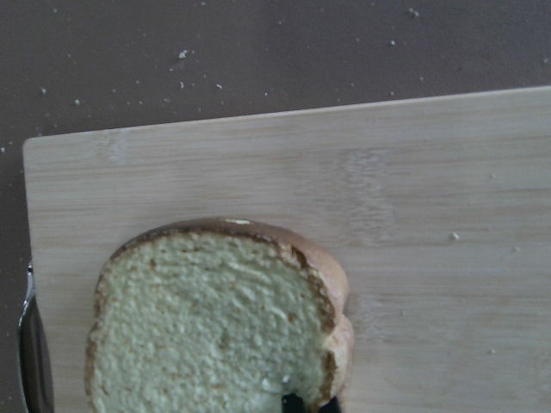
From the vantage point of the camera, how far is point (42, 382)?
8.50 inches

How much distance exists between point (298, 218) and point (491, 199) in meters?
0.07

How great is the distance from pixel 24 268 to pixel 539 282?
0.24 m

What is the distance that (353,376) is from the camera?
0.521 ft

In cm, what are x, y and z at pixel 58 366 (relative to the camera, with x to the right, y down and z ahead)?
(-10.8, 8.0, 19.6)

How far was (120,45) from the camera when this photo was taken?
0.638 ft

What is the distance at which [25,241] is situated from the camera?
217 mm

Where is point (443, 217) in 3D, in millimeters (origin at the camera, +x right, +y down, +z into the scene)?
(62, 4, 147)

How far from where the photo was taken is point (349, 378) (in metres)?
0.16

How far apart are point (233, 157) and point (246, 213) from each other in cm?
2.4

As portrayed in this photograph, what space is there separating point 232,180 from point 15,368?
0.570ft

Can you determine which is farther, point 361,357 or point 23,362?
point 23,362

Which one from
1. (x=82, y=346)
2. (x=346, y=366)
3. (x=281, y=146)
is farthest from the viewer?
(x=82, y=346)

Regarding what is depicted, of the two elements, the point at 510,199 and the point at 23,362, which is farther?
the point at 23,362

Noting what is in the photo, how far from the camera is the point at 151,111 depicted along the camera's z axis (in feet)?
0.63

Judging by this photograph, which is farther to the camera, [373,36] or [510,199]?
[373,36]

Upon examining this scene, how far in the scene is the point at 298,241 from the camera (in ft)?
0.49

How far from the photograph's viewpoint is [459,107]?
14.4 cm

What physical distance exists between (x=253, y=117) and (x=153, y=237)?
0.06m

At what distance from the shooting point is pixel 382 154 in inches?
5.95

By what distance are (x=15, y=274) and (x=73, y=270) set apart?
2.21 inches

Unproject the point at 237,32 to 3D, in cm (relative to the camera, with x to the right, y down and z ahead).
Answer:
(-1.8, -7.8, 17.9)

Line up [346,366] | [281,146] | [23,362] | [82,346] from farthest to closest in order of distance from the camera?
[23,362] → [82,346] → [281,146] → [346,366]
